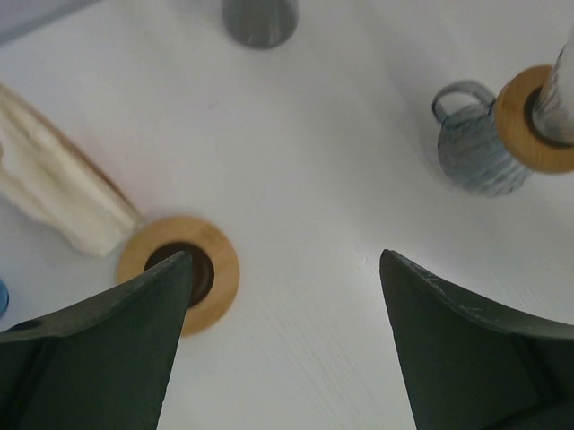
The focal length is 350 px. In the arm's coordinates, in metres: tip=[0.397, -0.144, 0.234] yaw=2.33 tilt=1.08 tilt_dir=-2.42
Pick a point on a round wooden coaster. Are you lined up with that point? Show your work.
Round wooden coaster: at (536, 152)
Going straight down, the gripper lands at: (274, 277)
Offset right in the image ≈ 0.221 m
Offset up in the image ≈ 0.101 m
Image right, in the arm's axes = (cos(yaw), sin(yaw)) = (cos(2.33), sin(2.33)) = (-0.688, 0.725)
Image up, in the arm's axes = (-sin(yaw), cos(yaw)) = (-0.725, -0.688)
Move = offset right × image right + offset up × image up = 0.221 × (-0.688, 0.725) + 0.101 × (-0.725, -0.688) = (-0.225, 0.091) m
Goal = tip + move = (0.397, -0.144) + (-0.225, 0.091) = (0.172, -0.053) m
Distance to move = √((-0.225)² + 0.091²) = 0.243 m
Lined up (within 0.02 m)? 0.243 ≥ 0.02, so no
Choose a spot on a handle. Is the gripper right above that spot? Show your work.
Handle: at (473, 89)
Going straight down, the gripper lands at: (274, 277)
Offset right in the image ≈ 0.186 m
Offset up in the image ≈ 0.173 m
Image right, in the arm's axes = (cos(yaw), sin(yaw)) = (cos(2.33), sin(2.33)) = (-0.688, 0.725)
Image up, in the arm's axes = (-sin(yaw), cos(yaw)) = (-0.725, -0.688)
Move = offset right × image right + offset up × image up = 0.186 × (-0.688, 0.725) + 0.173 × (-0.725, -0.688) = (-0.253, 0.016) m
Goal = tip + move = (0.397, -0.144) + (-0.253, 0.016) = (0.144, -0.128) m
Distance to move = √((-0.253)² + 0.016²) = 0.254 m
Lined up (within 0.02 m)? 0.254 ≥ 0.02, so no
